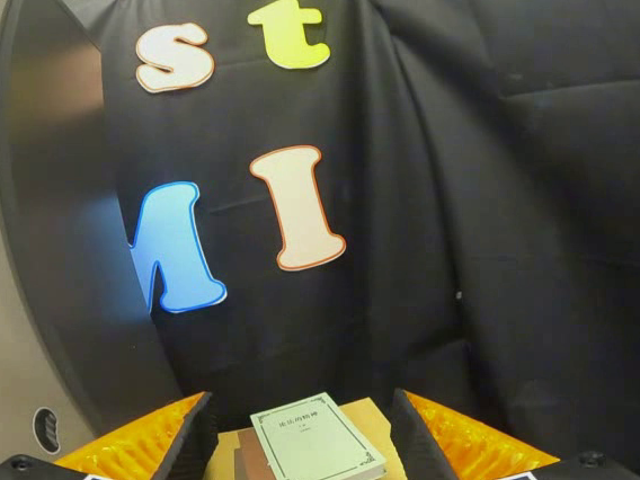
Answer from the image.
The picture puts pixel [575, 60] at a depth of 450 mm.
The camera sees pixel [406, 233] at a depth of 806 mm.
Between pixel [407, 135] and pixel [32, 149], the nearer to the camera turns out to be pixel [32, 149].
Of pixel [209, 178] and pixel [530, 139], the camera is closer to pixel [530, 139].
Measured from the camera, pixel [194, 159] is 724 mm away.
